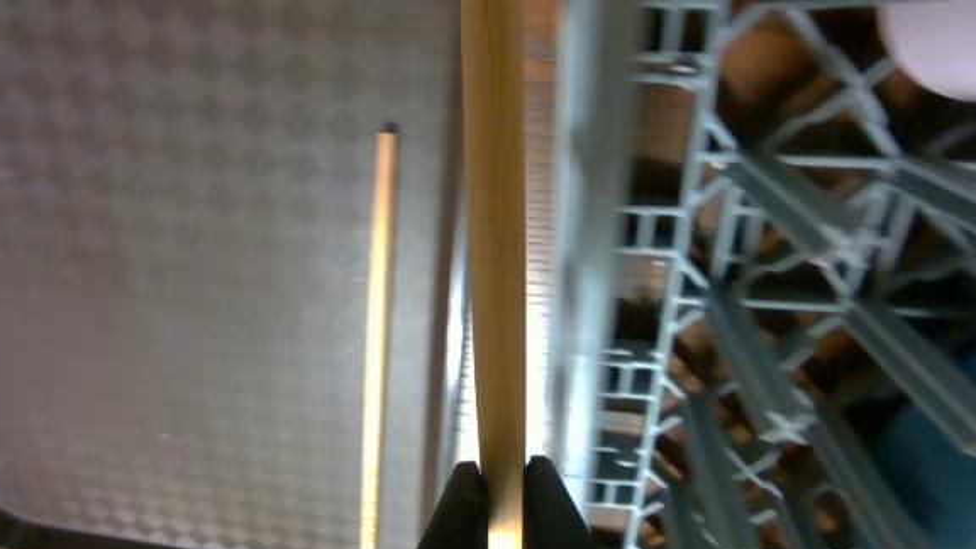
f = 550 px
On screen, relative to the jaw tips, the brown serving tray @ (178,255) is higher.
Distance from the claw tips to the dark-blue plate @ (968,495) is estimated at 161 mm.
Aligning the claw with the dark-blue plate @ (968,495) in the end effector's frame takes 141 mm right and 52 mm down.
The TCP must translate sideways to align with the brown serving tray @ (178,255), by 149 mm left.
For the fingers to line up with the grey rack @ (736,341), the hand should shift 74 mm right.
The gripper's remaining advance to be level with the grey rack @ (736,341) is 87 mm.
